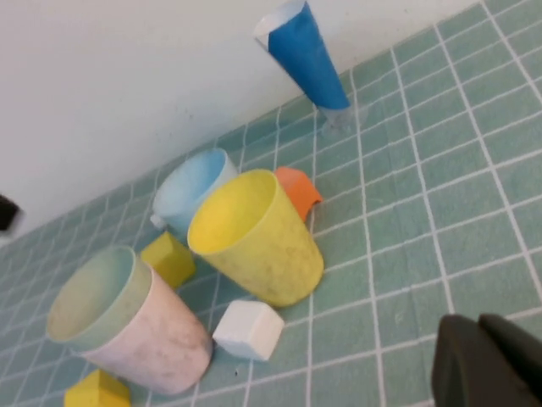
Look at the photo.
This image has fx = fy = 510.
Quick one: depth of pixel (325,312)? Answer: Its depth is about 14.5 in.
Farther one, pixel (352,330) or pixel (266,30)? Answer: It's pixel (266,30).
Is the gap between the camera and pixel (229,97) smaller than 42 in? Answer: yes
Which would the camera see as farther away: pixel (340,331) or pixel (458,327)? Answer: Pixel (340,331) lies farther out.
